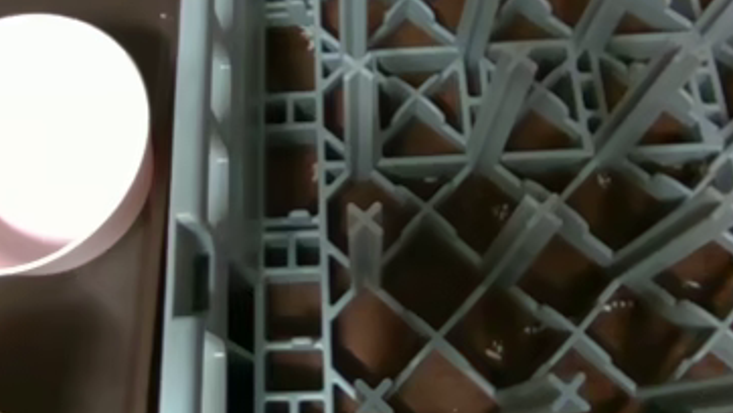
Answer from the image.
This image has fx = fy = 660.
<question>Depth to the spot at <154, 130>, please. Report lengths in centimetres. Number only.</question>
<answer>30.7</answer>
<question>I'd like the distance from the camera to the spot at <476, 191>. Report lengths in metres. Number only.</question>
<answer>0.294</answer>
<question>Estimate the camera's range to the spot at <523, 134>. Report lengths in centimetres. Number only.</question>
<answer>30.1</answer>
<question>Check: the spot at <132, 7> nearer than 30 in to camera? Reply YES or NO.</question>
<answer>YES</answer>
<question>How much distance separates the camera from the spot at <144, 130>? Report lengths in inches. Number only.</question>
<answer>10.2</answer>
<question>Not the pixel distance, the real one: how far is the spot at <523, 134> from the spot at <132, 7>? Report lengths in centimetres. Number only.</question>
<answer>20.6</answer>
